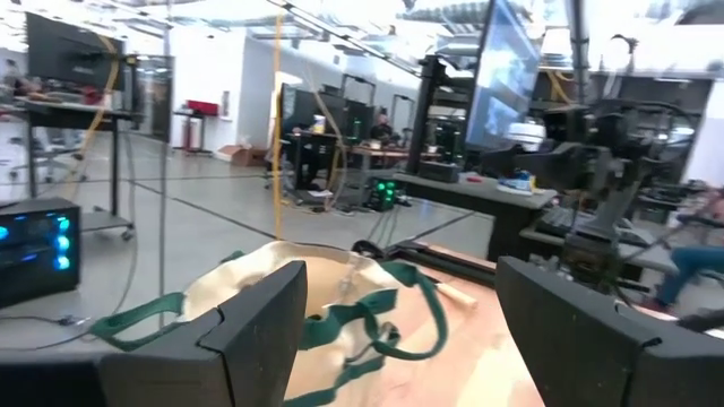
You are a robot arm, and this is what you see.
Check: the bag at <351, 337> lies to the left of the end effector? Reply YES or NO.
=> YES
Would moving the gripper 6.5 in in its pointing direction leave it still before the bag at <351, 337>? Reply YES or NO.
=> NO
